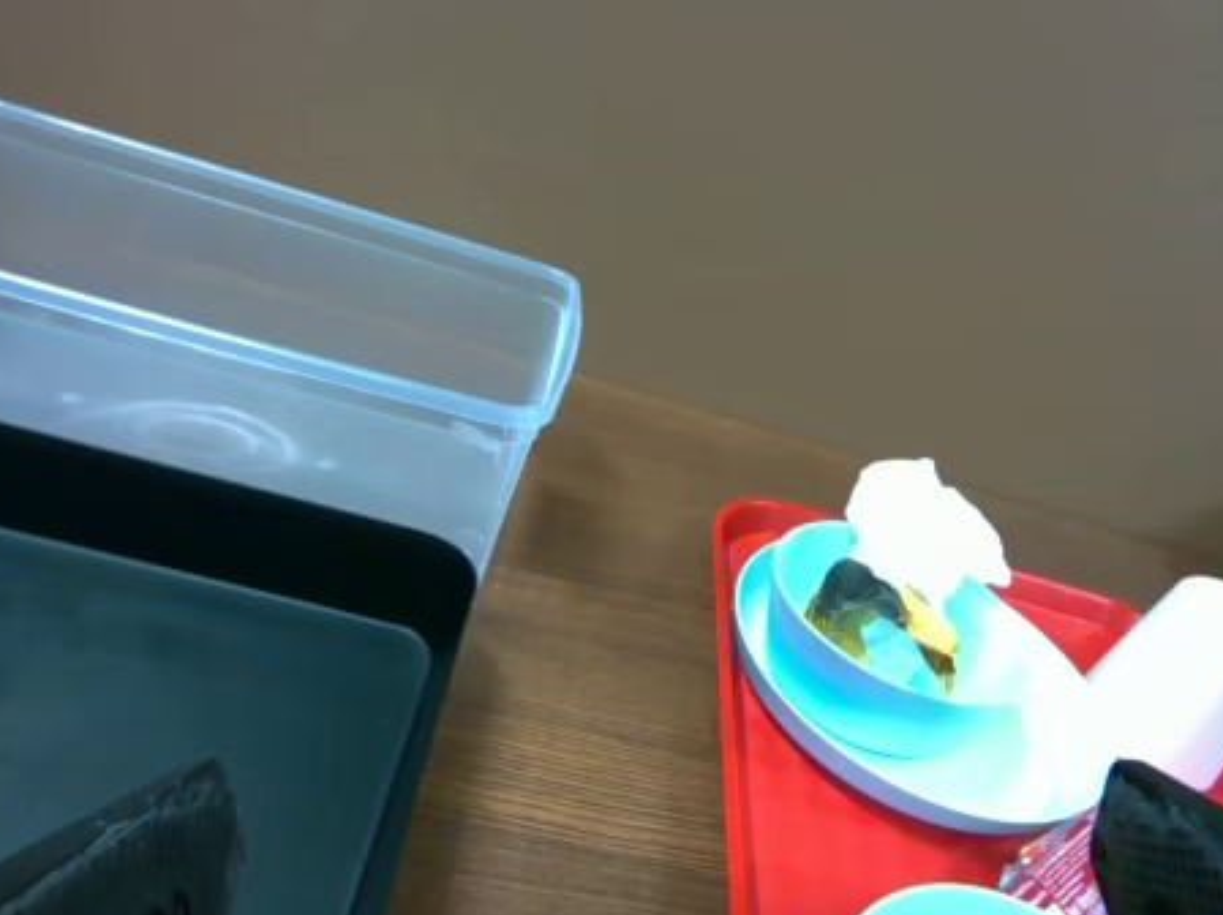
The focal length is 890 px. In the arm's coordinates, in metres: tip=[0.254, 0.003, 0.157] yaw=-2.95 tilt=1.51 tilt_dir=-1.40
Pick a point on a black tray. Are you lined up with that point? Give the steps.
Black tray: pixel (93, 616)
Going straight down, the gripper lands: below the picture
Error right in the picture ≈ -0.152 m
Error up in the picture ≈ 0.175 m
Picture right, in the arm's axes = (cos(yaw), sin(yaw)) = (cos(-2.95), sin(-2.95)) = (-0.982, -0.190)
Picture up, in the arm's axes = (-sin(yaw), cos(yaw)) = (0.190, -0.982)
Move = error right × picture right + error up × picture up = -0.152 × (-0.982, -0.190) + 0.175 × (0.190, -0.982) = (0.183, -0.143) m
Target = tip + move = (0.254, 0.003) + (0.183, -0.143) = (0.437, -0.140) m
Length of the move = √(0.183² + (-0.143)²) = 0.232 m
Lined up (within 0.02 m)? 0.232 ≥ 0.02, so no
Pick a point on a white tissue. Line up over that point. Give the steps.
White tissue: pixel (924, 532)
Going straight down, the gripper lands: below the picture
Error right in the picture ≈ 0.147 m
Error up in the picture ≈ 0.263 m
Picture right, in the arm's axes = (cos(yaw), sin(yaw)) = (cos(-2.95), sin(-2.95)) = (-0.982, -0.190)
Picture up, in the arm's axes = (-sin(yaw), cos(yaw)) = (0.190, -0.982)
Move = error right × picture right + error up × picture up = 0.147 × (-0.982, -0.190) + 0.263 × (0.190, -0.982) = (-0.094, -0.286) m
Target = tip + move = (0.254, 0.003) + (-0.094, -0.286) = (0.160, -0.283) m
Length of the move = √((-0.094)² + (-0.286)²) = 0.301 m
Lined up already (within 0.02 m)? 0.301 ≥ 0.02, so no
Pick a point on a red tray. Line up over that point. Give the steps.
Red tray: pixel (826, 848)
Going straight down, the gripper lands: below the picture
Error right in the picture ≈ 0.115 m
Error up in the picture ≈ 0.149 m
Picture right, in the arm's axes = (cos(yaw), sin(yaw)) = (cos(-2.95), sin(-2.95)) = (-0.982, -0.190)
Picture up, in the arm's axes = (-sin(yaw), cos(yaw)) = (0.190, -0.982)
Move = error right × picture right + error up × picture up = 0.115 × (-0.982, -0.190) + 0.149 × (0.190, -0.982) = (-0.085, -0.168) m
Target = tip + move = (0.254, 0.003) + (-0.085, -0.168) = (0.169, -0.165) m
Length of the move = √((-0.085)² + (-0.168)²) = 0.188 m
Lined up already (within 0.02 m)? 0.188 ≥ 0.02, so no
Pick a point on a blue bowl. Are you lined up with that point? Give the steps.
Blue bowl: pixel (905, 723)
Going straight down, the gripper lands: below the picture
Error right in the picture ≈ 0.141 m
Error up in the picture ≈ 0.189 m
Picture right, in the arm's axes = (cos(yaw), sin(yaw)) = (cos(-2.95), sin(-2.95)) = (-0.982, -0.190)
Picture up, in the arm's axes = (-sin(yaw), cos(yaw)) = (0.190, -0.982)
Move = error right × picture right + error up × picture up = 0.141 × (-0.982, -0.190) + 0.189 × (0.190, -0.982) = (-0.103, -0.212) m
Target = tip + move = (0.254, 0.003) + (-0.103, -0.212) = (0.151, -0.209) m
Length of the move = √((-0.103)² + (-0.212)²) = 0.236 m
Lined up (within 0.02 m)? 0.236 ≥ 0.02, so no
